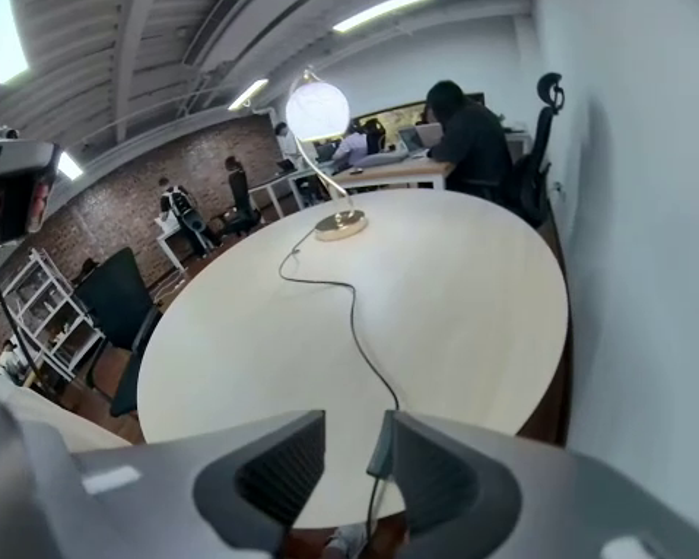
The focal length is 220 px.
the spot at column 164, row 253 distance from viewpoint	148.8 in.
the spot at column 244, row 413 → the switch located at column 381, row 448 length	7.1 in.
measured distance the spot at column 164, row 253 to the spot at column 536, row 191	220.1 in.
